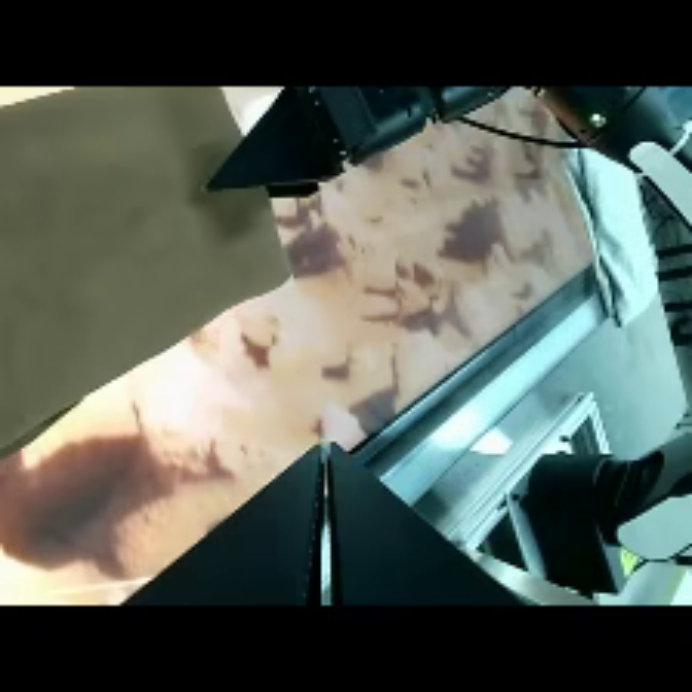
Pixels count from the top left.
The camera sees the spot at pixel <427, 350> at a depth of 0.690 meters.
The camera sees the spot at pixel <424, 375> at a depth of 0.690 meters.
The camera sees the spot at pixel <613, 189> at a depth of 0.991 meters.
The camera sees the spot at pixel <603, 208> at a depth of 0.975 meters.
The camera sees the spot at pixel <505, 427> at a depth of 0.792 meters.
